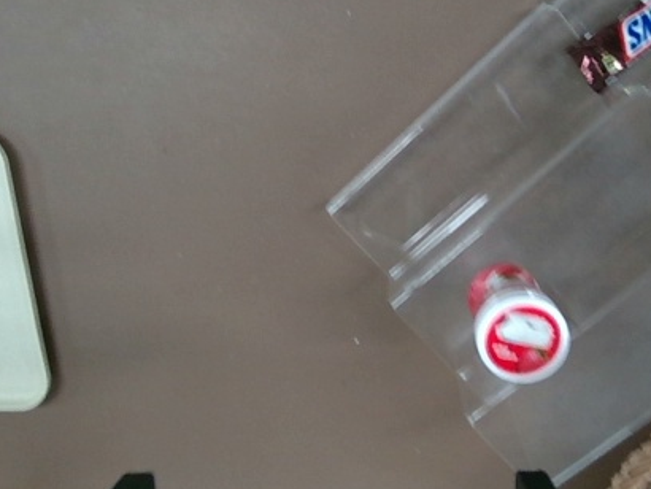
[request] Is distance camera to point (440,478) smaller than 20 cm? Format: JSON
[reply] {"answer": false}
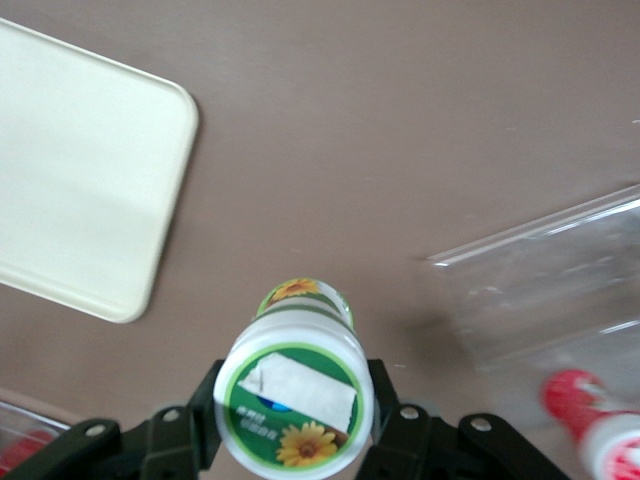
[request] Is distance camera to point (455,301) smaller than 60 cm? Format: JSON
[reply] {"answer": true}
